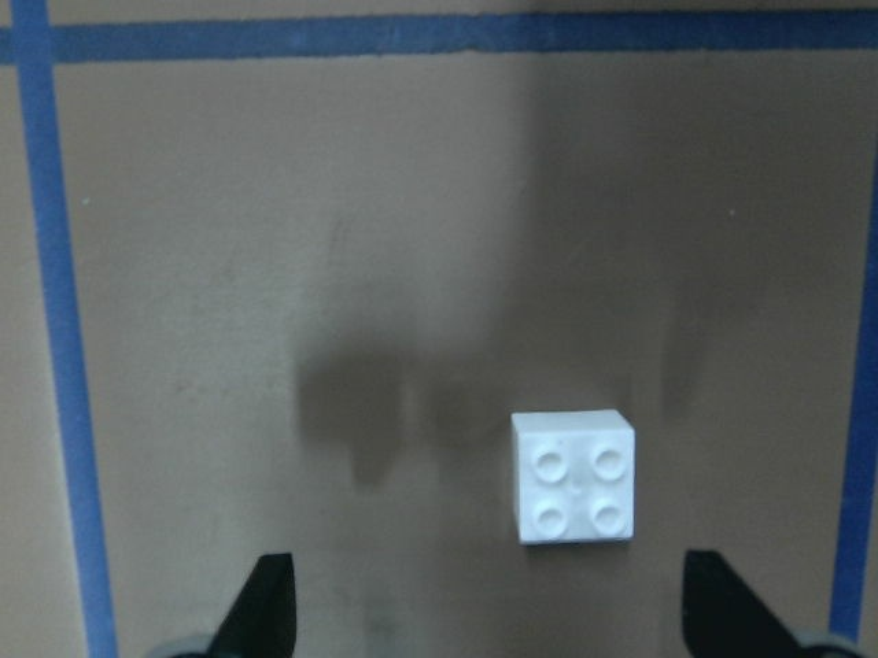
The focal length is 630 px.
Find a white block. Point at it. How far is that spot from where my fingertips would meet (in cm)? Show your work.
Where the fingertips would meet: at (491, 559), depth ≈ 16.0 cm
White block: at (574, 455), depth ≈ 17.1 cm
Forward = object depth - fingertip depth = 17.1 - 16.0 = 1.1 cm
Right of the fingertips ≈ 2.3 cm
Down from the fingertips ≈ -2.4 cm
Straight-line distance = sqrt(forward^2 + right^2 + down^2) = sqrt(1.1^2 + 2.3^2 + (-2.4)^2) = 3.5 cm
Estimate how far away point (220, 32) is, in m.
0.168
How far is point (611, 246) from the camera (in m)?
0.178
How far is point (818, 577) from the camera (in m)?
0.195
